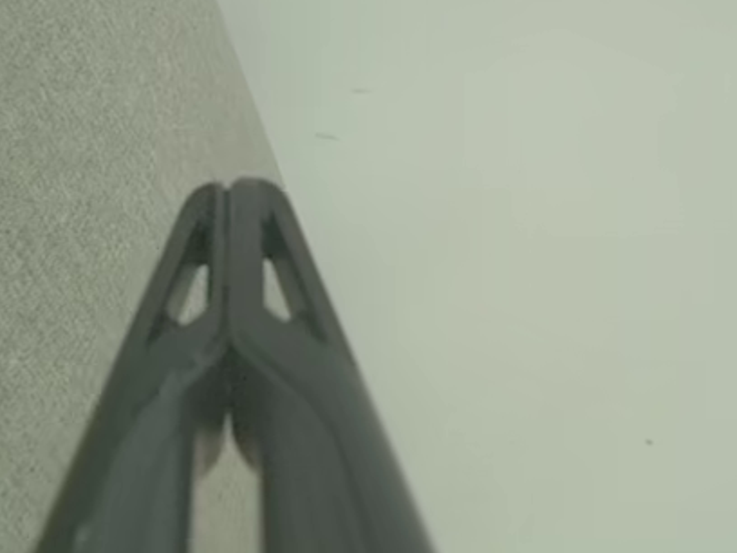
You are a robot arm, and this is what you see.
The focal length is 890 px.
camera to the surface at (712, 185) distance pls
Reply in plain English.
The distance from the camera to the surface at (712, 185) comes out to 70.1cm.
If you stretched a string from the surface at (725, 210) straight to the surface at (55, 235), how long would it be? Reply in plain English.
Going straight from the surface at (725, 210) to the surface at (55, 235) covers 59.1cm.
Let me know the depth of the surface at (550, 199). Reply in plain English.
The camera is separated from the surface at (550, 199) by 71.1cm.
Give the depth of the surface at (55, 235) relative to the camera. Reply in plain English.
The range from the camera to the surface at (55, 235) is 24.6cm.
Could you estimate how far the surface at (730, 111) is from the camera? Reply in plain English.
The surface at (730, 111) has a depth from the camera of 66.5cm.
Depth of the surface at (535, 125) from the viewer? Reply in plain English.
From where the picture was taken, the surface at (535, 125) is about 67.2cm away.
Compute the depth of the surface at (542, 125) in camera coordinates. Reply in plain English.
The depth of the surface at (542, 125) is 67.2cm.
